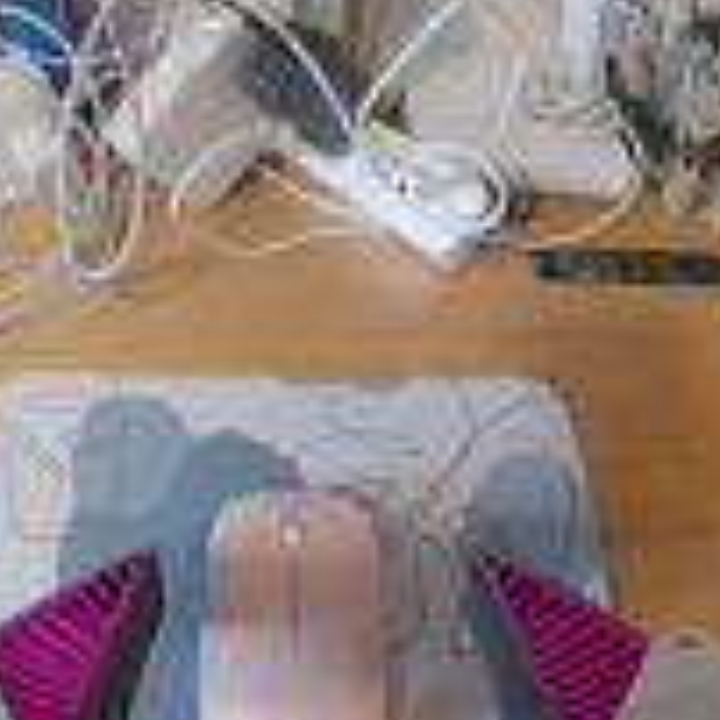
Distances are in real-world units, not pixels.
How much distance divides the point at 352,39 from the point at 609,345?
0.210 metres

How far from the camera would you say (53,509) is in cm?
22.3

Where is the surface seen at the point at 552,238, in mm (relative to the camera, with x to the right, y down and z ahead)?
(109, -66, 334)

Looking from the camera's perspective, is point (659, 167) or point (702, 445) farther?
point (659, 167)

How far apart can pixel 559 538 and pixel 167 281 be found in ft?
0.706

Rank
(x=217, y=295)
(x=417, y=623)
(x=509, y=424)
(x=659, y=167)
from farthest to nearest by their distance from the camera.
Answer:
(x=659, y=167) → (x=217, y=295) → (x=509, y=424) → (x=417, y=623)

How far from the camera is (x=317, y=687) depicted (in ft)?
0.536

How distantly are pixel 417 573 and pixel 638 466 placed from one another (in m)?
0.116

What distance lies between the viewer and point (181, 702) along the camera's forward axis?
0.624ft

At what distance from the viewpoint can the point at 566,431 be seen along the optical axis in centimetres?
27.0

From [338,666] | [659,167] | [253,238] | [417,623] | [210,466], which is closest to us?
[338,666]

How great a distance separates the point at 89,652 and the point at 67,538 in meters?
0.133

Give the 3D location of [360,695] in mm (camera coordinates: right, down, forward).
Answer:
(2, 99, 166)

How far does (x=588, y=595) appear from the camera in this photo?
22.7 centimetres

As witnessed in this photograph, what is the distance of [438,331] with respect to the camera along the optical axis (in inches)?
11.60

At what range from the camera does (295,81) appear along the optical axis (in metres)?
0.250

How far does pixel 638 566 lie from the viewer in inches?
9.31

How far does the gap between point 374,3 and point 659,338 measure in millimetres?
233

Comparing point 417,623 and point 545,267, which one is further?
point 545,267

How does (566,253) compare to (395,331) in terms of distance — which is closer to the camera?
(395,331)

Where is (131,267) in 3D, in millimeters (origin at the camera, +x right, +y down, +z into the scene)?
(-114, -46, 295)

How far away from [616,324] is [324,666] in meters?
0.229

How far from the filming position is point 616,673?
3.76 inches
